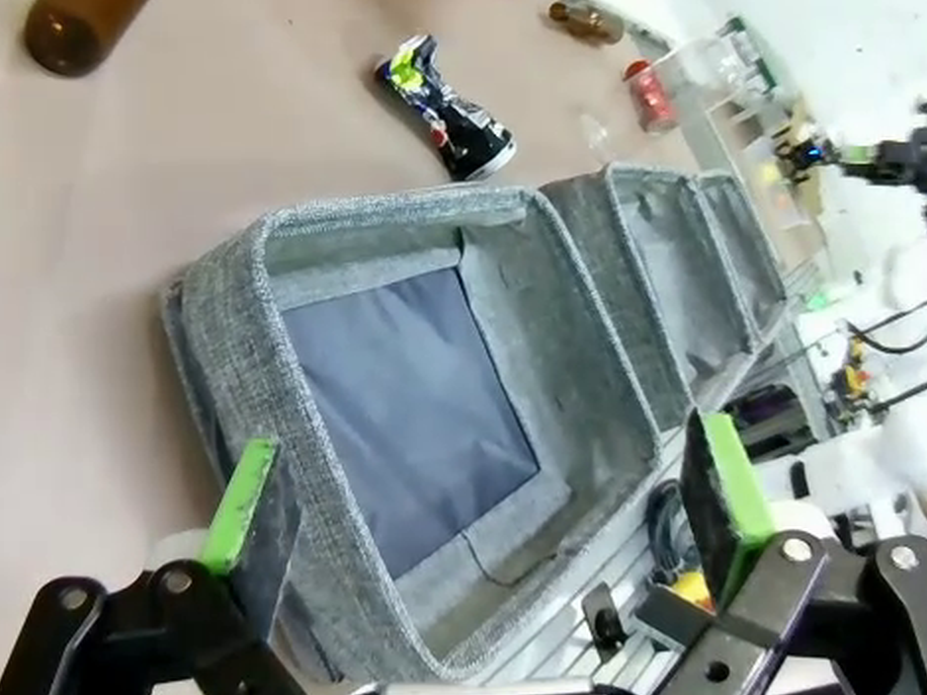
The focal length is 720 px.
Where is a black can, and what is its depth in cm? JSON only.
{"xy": [447, 117], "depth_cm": 56.3}
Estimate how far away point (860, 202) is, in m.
2.784
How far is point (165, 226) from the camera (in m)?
0.381
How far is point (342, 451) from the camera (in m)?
0.390
